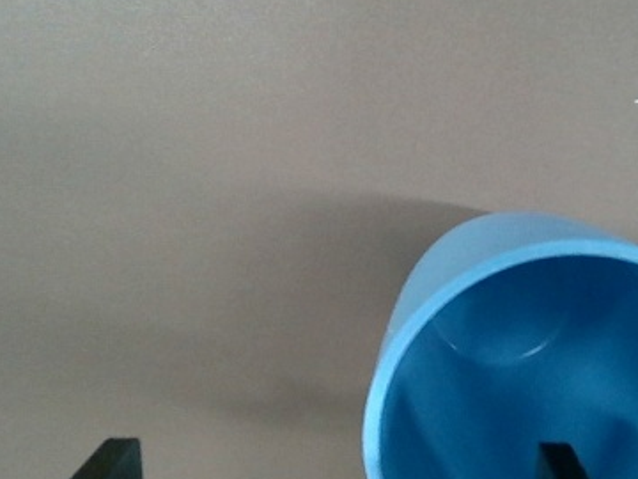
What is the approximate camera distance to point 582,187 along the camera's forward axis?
218 mm

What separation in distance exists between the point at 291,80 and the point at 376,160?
0.04 metres

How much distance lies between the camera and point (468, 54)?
0.21 metres

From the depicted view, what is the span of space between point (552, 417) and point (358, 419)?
7.0cm

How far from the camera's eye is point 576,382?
0.685 ft

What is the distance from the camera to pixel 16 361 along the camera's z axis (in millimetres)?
256

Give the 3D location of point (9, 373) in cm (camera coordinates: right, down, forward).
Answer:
(-10.9, 4.7, 25.7)

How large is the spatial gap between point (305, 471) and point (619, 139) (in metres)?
0.16

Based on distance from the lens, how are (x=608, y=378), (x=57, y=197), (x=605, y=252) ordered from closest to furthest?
(x=605, y=252)
(x=608, y=378)
(x=57, y=197)

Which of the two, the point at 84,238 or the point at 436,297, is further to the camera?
the point at 84,238

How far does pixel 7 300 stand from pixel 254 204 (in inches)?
3.71

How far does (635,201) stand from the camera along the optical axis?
0.22 meters

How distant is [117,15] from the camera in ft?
0.74

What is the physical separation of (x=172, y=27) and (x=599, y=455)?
0.596 ft

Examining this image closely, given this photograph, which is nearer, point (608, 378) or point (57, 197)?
point (608, 378)

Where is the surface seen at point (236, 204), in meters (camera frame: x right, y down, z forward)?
(-0.027, -0.012, 0.234)

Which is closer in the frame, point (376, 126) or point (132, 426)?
point (376, 126)

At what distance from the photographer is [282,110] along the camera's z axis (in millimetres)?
226

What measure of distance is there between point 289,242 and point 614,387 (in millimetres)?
112

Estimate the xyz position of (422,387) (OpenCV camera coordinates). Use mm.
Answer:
(31, 44, 204)

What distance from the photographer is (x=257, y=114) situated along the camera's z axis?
0.23m

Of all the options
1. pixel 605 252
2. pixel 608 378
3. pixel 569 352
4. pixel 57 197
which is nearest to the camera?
pixel 605 252

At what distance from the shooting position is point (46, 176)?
0.790ft
